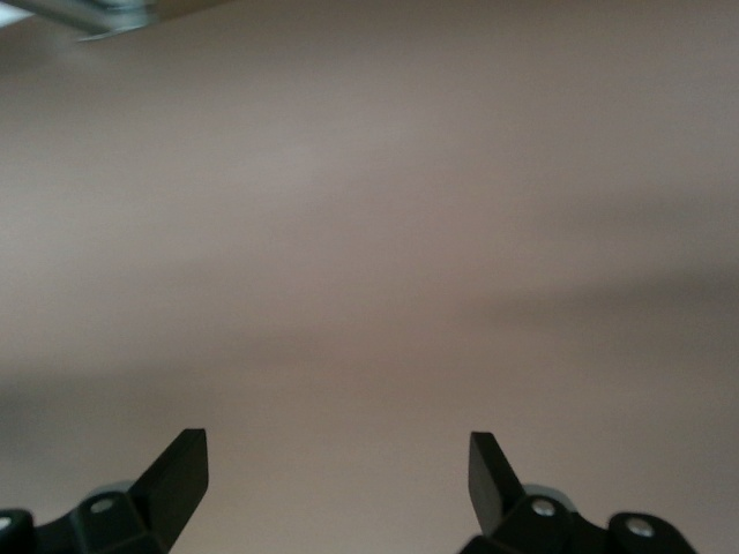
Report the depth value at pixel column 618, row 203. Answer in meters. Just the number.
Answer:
0.41
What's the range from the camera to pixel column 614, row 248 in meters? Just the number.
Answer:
0.42
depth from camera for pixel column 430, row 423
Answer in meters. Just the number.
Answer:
0.49
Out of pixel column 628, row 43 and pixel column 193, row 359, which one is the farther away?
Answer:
pixel column 193, row 359
